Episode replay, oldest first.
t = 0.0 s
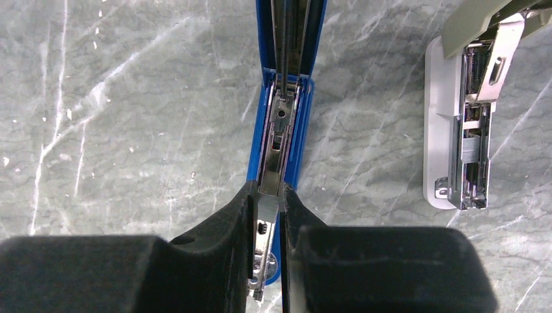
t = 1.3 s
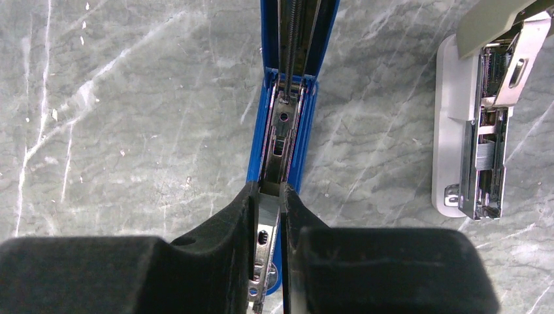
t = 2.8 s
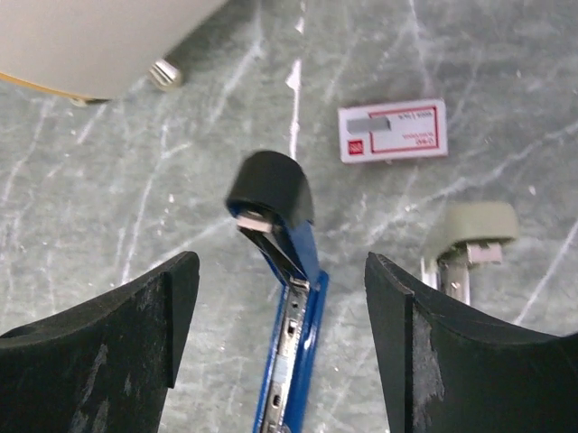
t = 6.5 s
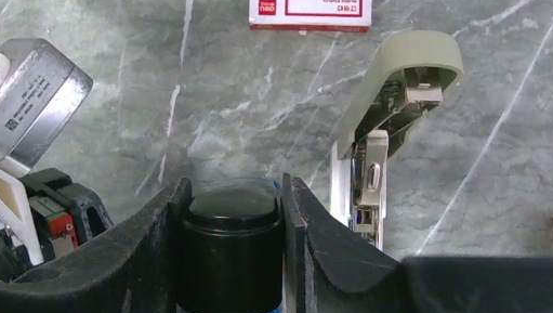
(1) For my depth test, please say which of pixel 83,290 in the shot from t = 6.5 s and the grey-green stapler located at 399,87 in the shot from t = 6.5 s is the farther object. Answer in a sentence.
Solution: The farther one is the grey-green stapler located at 399,87 in the shot from t = 6.5 s.
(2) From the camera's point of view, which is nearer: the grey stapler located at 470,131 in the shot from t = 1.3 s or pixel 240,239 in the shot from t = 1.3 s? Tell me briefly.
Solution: Pixel 240,239 in the shot from t = 1.3 s sits closer.
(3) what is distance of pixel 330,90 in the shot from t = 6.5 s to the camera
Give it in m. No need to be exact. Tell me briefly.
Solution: Somewhere near 0.28 meters.
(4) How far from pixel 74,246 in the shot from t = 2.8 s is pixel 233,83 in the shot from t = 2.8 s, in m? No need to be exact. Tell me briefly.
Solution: It comes to 0.20 meters.
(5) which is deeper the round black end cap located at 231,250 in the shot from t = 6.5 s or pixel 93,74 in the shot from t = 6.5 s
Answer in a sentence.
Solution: That would be pixel 93,74 in the shot from t = 6.5 s.
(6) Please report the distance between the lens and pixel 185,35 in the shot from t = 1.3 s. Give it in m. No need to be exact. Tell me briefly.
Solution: About 0.16 meters from the camera.
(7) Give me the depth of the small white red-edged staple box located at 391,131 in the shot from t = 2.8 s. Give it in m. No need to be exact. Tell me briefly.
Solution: 0.26 meters or so.
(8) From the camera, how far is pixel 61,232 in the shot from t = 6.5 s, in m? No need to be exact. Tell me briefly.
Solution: 0.16 meters or so.
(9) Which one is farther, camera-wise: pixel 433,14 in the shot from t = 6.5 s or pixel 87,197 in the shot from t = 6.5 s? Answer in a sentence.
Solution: Pixel 433,14 in the shot from t = 6.5 s lies farther out.
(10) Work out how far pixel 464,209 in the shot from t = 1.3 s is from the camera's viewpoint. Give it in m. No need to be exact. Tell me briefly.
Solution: It's roughly 0.15 meters from the lens.
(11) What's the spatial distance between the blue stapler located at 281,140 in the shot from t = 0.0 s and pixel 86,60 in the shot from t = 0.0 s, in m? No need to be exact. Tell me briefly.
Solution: Approximately 0.14 meters.
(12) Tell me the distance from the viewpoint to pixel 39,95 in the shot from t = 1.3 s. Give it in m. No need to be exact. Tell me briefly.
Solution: It's about 0.18 meters away.
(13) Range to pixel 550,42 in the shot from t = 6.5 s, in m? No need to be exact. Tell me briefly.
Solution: Roughly 0.28 meters.
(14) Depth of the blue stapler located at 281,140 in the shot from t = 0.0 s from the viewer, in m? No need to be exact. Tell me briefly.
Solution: 0.15 meters, roughly.
